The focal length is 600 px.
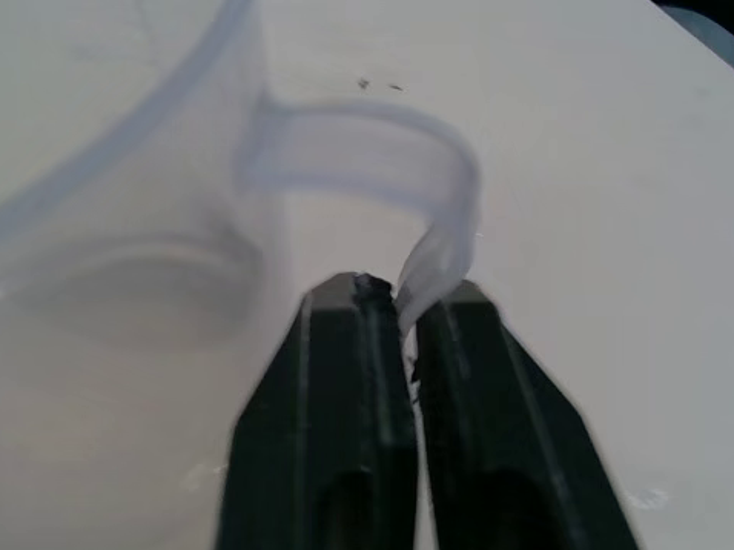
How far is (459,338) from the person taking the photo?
71mm

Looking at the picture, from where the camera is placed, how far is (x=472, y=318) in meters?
0.073

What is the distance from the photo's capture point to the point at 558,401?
0.068 metres

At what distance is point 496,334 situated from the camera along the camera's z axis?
0.236 ft
